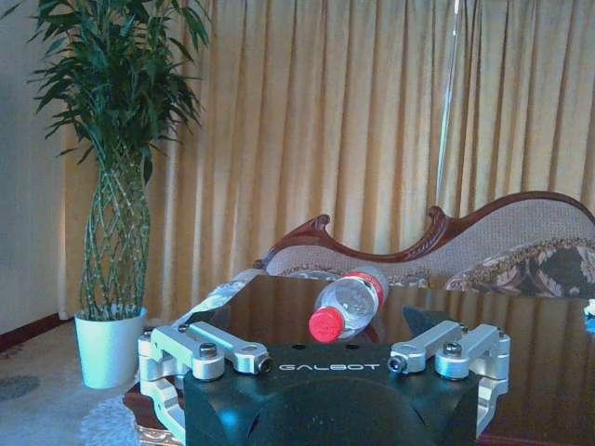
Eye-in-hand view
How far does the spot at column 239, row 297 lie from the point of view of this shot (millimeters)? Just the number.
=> 550
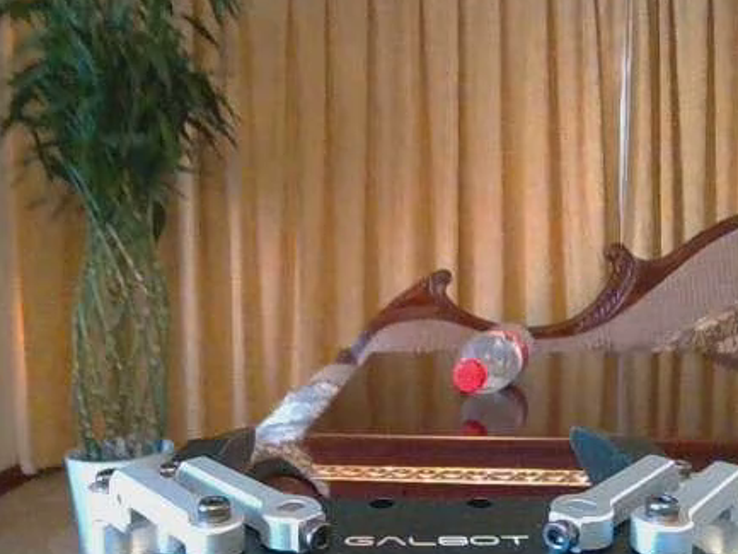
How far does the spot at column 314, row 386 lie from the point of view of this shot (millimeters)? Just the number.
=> 1835
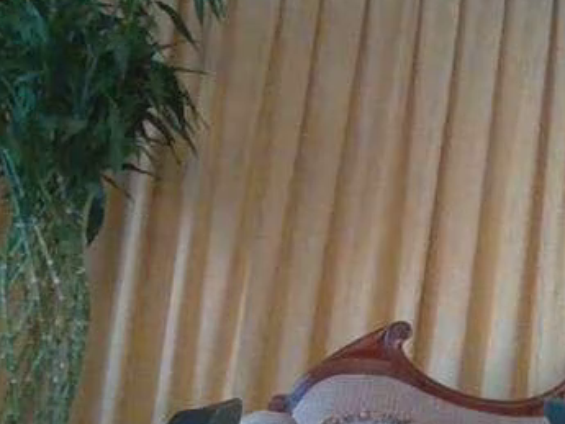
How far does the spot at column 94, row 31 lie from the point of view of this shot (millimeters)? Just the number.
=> 1832
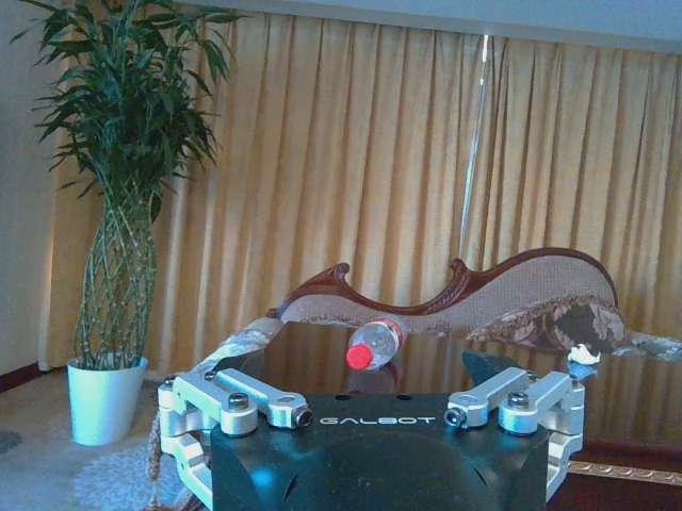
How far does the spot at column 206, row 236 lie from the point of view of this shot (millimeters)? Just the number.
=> 2547
